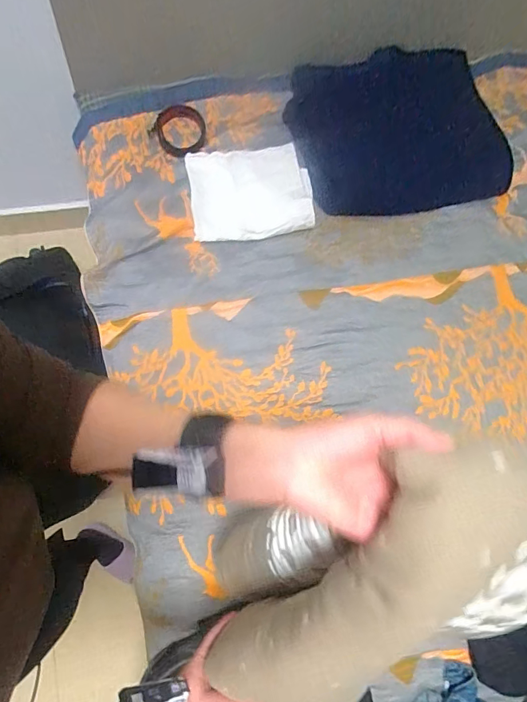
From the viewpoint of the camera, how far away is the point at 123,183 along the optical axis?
1.039 meters

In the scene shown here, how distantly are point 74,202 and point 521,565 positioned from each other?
160.0 centimetres

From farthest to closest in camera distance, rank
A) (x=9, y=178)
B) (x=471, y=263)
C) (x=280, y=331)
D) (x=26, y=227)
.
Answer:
(x=26, y=227), (x=9, y=178), (x=471, y=263), (x=280, y=331)

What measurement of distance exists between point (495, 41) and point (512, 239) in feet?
1.725

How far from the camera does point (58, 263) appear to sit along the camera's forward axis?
1.236m

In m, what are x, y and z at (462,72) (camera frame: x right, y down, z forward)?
(0.468, -0.658, 1.212)

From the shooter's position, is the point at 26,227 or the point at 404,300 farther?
the point at 26,227

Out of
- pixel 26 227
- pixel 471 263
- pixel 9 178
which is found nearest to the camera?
pixel 471 263

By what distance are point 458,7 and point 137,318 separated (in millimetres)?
1075

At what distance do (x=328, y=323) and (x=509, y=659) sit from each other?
79.7 centimetres

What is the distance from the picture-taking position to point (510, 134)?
1197 mm

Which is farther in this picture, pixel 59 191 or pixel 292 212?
pixel 59 191

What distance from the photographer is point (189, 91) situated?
44.61 inches

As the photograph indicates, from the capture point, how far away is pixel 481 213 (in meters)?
1.131

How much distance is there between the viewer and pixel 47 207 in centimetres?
148.1

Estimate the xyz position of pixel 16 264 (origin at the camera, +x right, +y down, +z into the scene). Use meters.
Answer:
(-0.731, -0.247, 1.203)

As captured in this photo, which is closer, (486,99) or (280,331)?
(280,331)

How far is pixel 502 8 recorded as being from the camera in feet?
4.037

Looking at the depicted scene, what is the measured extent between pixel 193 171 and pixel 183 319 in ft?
1.152

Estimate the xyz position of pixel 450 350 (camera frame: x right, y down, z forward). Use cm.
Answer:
(42.3, 1.2, 103.5)

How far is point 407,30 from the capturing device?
49.33 inches

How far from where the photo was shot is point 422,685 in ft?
2.544

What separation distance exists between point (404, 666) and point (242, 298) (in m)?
0.862
